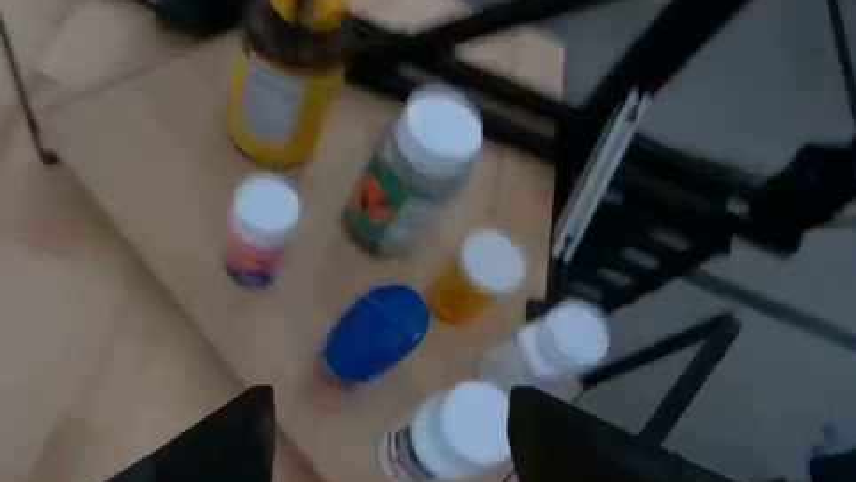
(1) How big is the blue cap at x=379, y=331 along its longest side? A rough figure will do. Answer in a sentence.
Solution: Taking its longest dimension, the blue cap at x=379, y=331 measures about 63 millimetres.
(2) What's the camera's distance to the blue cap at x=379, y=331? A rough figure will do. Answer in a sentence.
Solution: The distance from the camera to the blue cap at x=379, y=331 is 296 millimetres.
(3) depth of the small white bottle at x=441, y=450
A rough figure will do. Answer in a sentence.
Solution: The estimated depth of the small white bottle at x=441, y=450 from the camera is 306 millimetres.
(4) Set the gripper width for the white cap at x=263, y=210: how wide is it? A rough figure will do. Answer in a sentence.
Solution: The white cap at x=263, y=210 has a width of 37 millimetres.
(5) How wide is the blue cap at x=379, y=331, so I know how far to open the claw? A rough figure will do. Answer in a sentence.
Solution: A gripper closing on the blue cap at x=379, y=331 needs an opening of about 37 millimetres.
